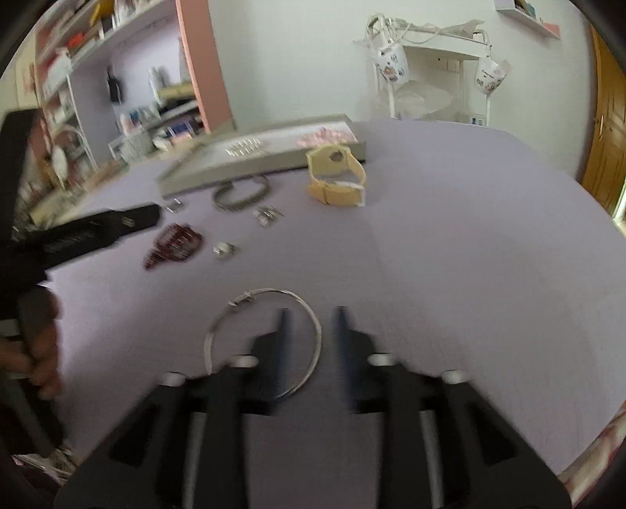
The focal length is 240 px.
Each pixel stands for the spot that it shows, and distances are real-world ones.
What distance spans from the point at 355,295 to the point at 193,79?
0.798 m

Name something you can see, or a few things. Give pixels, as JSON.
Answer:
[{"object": "thin silver bangle", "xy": [319, 335]}]

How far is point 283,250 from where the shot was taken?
18.6 centimetres

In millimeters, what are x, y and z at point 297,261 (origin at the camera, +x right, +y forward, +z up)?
(-10, 175, -5)

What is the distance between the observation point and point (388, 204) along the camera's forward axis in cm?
21.3

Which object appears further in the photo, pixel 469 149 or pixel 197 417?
pixel 469 149

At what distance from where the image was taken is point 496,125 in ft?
2.601

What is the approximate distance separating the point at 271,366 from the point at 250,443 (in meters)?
0.057

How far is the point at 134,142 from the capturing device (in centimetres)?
61.4

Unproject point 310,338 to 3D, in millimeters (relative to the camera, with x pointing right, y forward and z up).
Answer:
(-1, 130, -47)

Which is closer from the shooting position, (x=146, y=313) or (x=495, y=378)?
(x=495, y=378)

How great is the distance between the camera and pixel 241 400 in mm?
61

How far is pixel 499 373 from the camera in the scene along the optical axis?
91 millimetres

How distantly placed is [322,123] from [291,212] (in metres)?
0.286

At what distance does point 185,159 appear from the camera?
0.369 metres

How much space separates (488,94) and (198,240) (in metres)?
0.872

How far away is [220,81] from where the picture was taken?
2.337ft

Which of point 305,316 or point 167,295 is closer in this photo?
point 305,316
